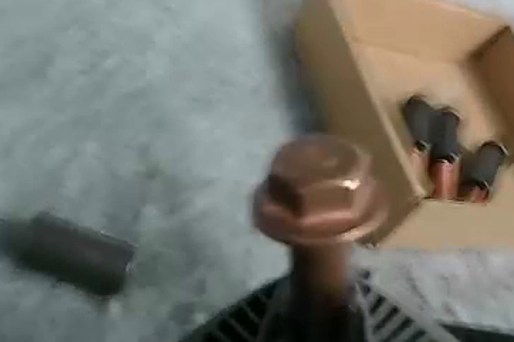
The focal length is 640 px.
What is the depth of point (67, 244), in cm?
20.6
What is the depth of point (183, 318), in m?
0.223
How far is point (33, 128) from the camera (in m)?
0.241
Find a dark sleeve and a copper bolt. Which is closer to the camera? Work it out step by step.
Dark sleeve: at (66, 251), depth ~ 20.5 cm
Copper bolt: at (318, 190), depth ~ 10.3 cm
Comparison: 10.3 < 20.5
Closer to the camera: copper bolt
